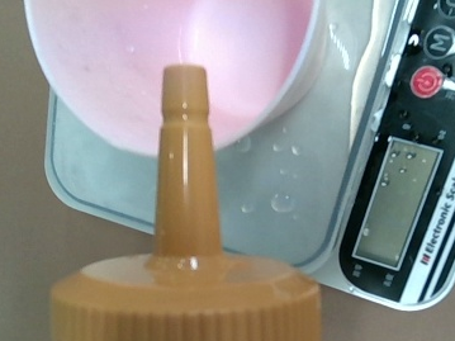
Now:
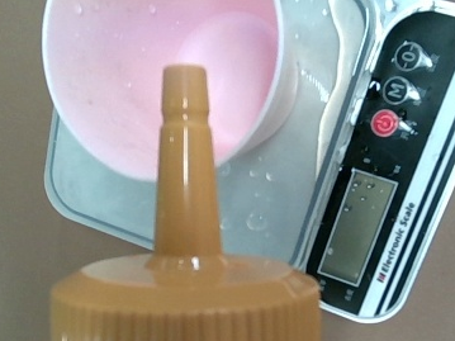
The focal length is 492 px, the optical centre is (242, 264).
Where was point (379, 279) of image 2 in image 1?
[423, 261]
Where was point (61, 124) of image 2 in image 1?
[58, 102]
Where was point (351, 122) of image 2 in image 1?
[387, 83]
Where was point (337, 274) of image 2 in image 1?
[375, 257]
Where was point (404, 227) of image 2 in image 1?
[451, 201]
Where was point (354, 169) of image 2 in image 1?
[391, 137]
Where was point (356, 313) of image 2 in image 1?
[397, 300]
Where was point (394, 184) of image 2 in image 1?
[439, 152]
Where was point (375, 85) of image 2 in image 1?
[414, 39]
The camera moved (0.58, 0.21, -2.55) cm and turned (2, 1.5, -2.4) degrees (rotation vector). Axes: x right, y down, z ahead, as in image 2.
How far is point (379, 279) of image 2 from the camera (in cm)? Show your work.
Match in image 1: (423, 261)
Lens distortion: small
With the camera's turn undone = (423, 261) rotated by (-2, -1.5, 2.4) degrees = (408, 285)
Disparity in x = 408 - 379 = 29 px
Pixels from centre = 408 - 242 = 166 px
Depth = (focal length · move right - pixels from centre · move ahead) / disparity = (492 · 0.58 - 166 · (-2.55)) / 29 = (285.36 - (-423.3)) / 29 = 708.66 / 29 = 24.4 cm
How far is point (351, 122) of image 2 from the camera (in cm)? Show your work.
Match in image 1: (387, 83)
Lens distortion: small
With the camera's turn undone = (387, 83) rotated by (-2, -1.5, 2.4) degrees = (378, 109)
Disparity in x = 378 - 351 = 27 px
Pixels from centre = 378 - 242 = 136 px
Depth = (focal length · move right - pixels from centre · move ahead) / disparity = (492 · 0.58 - 136 · (-2.55)) / 27 = (285.36 - (-346.8)) / 27 = 632.16 / 27 = 23.4 cm
